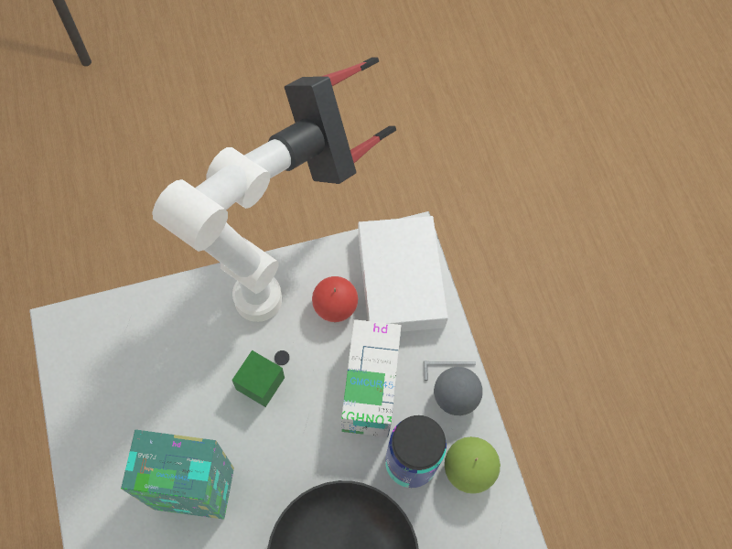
[request] What is the true 3D distance from the box at 403,273 to the jar at 414,451? Roughly is fine. Don't use digits.
[reply] one foot
[request] How far back from the lens is the spot at pixel 254,231? Roughly is fine. Don't use digits.
[reply] seven feet
[request] Find the distance between the ball at 457,391 and the spot at pixel 254,231. Roughly is fine. Don't use digits.
[reply] four feet
